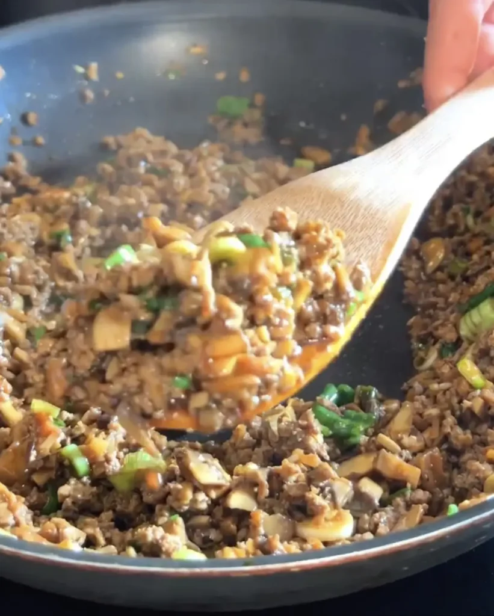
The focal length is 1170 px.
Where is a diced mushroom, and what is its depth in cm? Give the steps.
Pixel: (327, 527)
Edge pixels: (295, 532), (354, 522)
Size in the image = √((354 - 295)² + (532 - 522)²) = 60 px
Real size ≈ 1.7 cm
Distance = focal length · real size / size in the image = 1170 · 1.7 / 60 = 33.1 cm
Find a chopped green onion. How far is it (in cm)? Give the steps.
Pixel: (133, 469)
Edge pixels: (112, 483), (161, 458)
Size in the image = √((161 - 112)² + (483 - 458)²) = 55 px
Real size ≈ 1.8 cm
Distance = focal length · real size / size in the image = 1170 · 1.8 / 55 = 38.3 cm
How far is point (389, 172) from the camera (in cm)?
39.3
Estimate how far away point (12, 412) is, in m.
0.388
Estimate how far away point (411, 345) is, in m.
0.441
